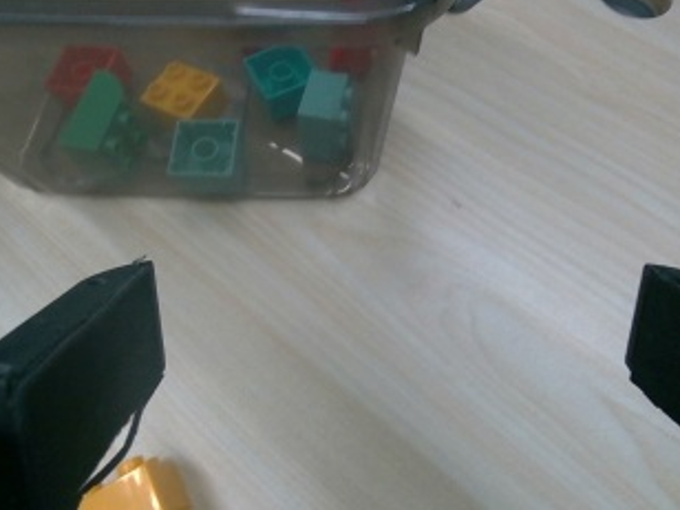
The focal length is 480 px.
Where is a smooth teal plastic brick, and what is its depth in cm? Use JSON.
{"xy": [277, 67], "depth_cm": 15.4}
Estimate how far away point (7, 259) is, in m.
0.241
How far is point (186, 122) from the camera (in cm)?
18.5
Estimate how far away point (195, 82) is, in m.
0.161
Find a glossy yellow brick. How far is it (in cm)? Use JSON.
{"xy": [184, 96], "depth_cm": 16.9}
